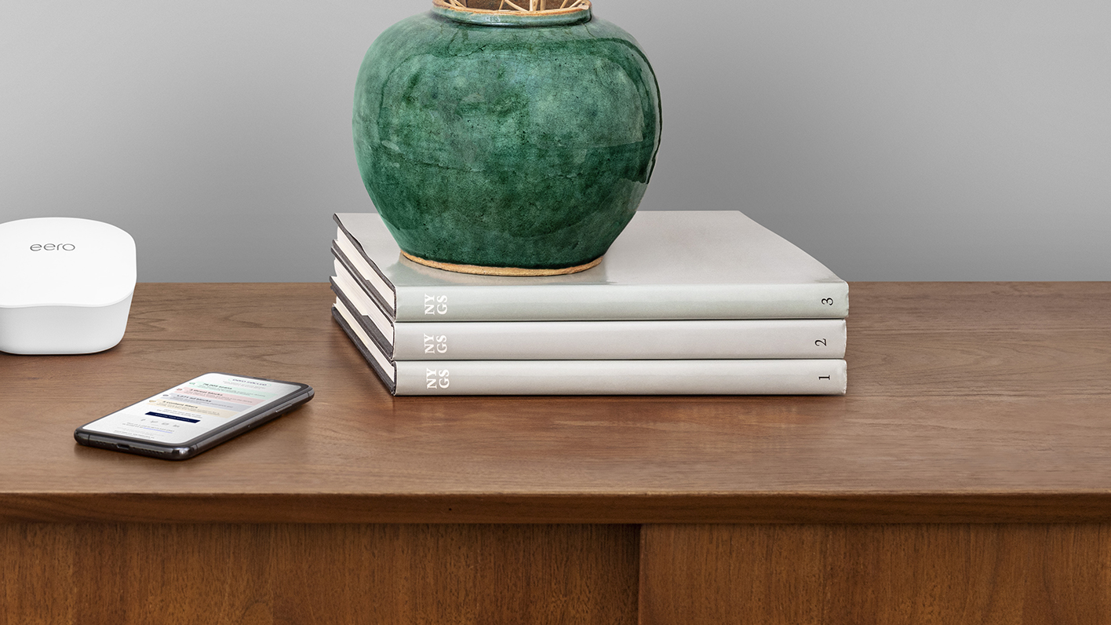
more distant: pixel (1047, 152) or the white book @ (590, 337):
pixel (1047, 152)
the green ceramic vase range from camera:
1.19 m
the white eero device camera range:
1.25 m
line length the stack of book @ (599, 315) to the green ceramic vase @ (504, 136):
0.12 m
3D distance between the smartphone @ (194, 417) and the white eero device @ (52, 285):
0.16 m
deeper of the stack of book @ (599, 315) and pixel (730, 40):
pixel (730, 40)
